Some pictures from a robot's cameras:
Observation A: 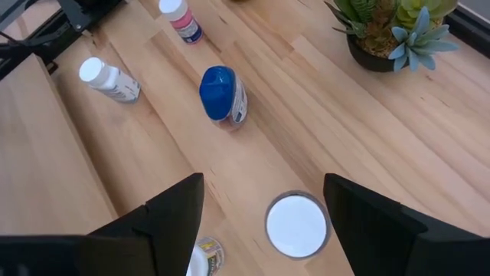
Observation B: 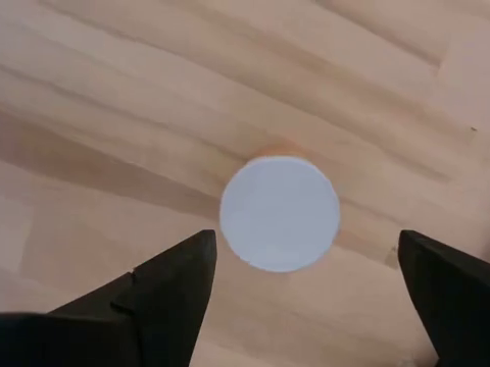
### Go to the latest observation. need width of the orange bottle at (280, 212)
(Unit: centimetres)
A gripper closing on the orange bottle at (280, 212) needs an opening of about 4.5 cm.

